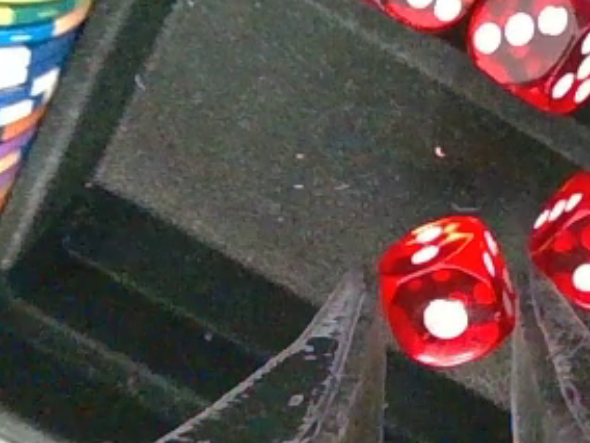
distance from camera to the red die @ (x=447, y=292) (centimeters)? ~13.4 cm
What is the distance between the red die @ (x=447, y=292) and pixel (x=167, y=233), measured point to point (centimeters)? ~6.1 cm
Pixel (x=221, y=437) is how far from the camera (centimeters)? ~8.2 cm
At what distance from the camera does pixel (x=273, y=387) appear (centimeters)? ~9.6 cm
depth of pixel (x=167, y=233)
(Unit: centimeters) ~17.4 cm
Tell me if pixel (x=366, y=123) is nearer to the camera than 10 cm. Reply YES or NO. NO
